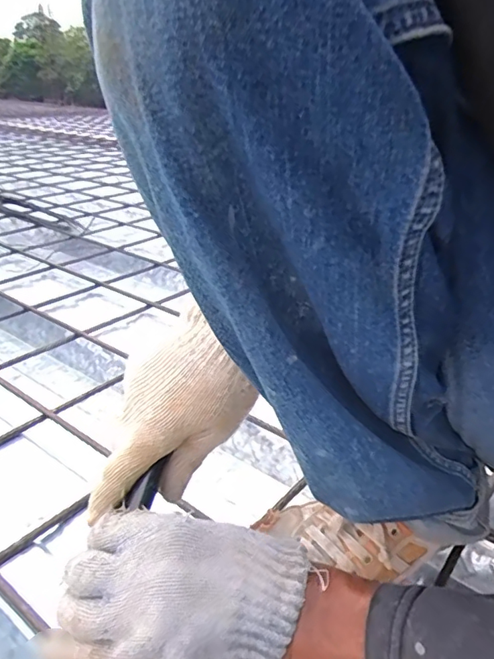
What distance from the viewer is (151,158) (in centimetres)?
18.8

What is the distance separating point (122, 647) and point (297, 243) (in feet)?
0.760

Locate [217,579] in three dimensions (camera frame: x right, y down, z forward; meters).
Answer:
(-0.016, 0.137, 0.271)

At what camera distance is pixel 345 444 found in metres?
0.260

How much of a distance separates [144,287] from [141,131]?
983 mm

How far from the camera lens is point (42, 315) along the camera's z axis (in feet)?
2.786

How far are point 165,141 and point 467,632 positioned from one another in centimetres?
25.1

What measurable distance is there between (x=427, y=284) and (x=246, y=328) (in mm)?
82

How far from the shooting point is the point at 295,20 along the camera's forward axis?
0.504ft

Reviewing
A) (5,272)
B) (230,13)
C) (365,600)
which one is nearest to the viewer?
(230,13)

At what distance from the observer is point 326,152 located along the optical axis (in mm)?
178

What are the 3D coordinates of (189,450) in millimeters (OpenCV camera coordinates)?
(-42, 89, 364)

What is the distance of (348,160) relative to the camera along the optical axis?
0.586 feet

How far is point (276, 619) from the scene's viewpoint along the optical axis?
0.900 feet

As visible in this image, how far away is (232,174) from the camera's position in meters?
0.190

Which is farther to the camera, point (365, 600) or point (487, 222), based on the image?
point (365, 600)

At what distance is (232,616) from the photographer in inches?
10.57

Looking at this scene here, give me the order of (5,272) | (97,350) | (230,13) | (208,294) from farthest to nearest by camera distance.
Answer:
(5,272) > (97,350) > (208,294) > (230,13)

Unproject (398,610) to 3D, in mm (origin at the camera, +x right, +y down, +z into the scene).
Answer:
(78, 144, 252)

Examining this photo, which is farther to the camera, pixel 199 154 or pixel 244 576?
pixel 244 576

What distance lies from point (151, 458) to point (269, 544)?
0.100 m

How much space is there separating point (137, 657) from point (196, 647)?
0.032 metres

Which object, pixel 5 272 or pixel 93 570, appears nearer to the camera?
pixel 93 570
